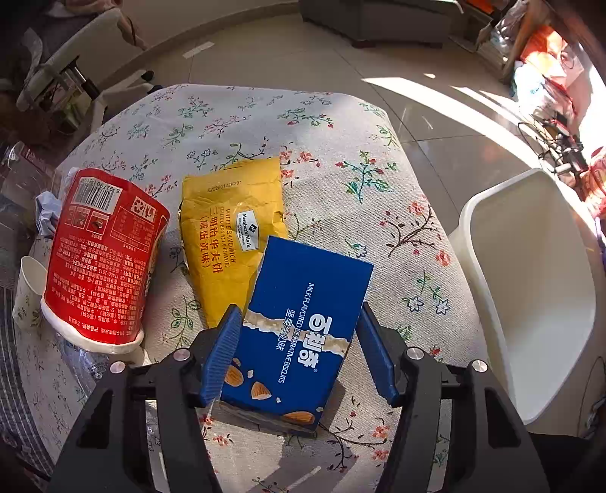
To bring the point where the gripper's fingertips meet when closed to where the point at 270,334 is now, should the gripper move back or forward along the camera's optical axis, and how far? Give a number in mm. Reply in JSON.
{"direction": "back", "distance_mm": 29}

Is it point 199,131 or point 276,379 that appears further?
point 199,131

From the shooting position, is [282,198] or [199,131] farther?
[199,131]

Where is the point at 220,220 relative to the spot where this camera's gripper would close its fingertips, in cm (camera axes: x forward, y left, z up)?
(0.5, 4.7, 5.3)

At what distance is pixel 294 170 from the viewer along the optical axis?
157mm

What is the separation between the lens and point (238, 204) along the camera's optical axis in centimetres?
13.7

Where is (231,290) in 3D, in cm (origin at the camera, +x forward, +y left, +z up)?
(12.7, 3.8, -2.2)

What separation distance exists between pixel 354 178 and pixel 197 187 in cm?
10.8

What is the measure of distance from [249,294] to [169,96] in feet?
0.977

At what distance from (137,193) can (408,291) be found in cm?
15.9

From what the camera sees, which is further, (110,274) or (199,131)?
(199,131)

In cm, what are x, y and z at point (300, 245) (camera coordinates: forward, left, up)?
(11.1, -0.1, 0.3)

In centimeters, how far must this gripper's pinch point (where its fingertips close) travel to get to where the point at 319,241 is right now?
4.3

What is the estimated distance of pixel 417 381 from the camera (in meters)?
0.060

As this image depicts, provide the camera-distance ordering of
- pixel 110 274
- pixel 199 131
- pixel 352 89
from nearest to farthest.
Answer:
1. pixel 110 274
2. pixel 199 131
3. pixel 352 89

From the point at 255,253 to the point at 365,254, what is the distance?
0.063 meters

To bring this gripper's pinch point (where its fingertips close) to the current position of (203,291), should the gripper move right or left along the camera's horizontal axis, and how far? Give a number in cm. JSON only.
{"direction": "left", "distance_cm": 5.6}

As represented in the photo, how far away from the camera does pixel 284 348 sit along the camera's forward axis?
99 millimetres

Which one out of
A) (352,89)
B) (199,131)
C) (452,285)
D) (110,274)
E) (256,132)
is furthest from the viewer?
(352,89)

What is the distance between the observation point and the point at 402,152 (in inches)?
6.31

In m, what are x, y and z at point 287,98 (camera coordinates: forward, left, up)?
(0.210, 0.012, 0.162)

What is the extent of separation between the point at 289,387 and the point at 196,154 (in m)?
0.197

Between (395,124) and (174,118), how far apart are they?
20.19 inches

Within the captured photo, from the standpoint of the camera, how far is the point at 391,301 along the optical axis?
0.404 ft

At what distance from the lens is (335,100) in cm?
19.3

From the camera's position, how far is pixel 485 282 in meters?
0.126

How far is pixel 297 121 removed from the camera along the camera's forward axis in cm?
17.9
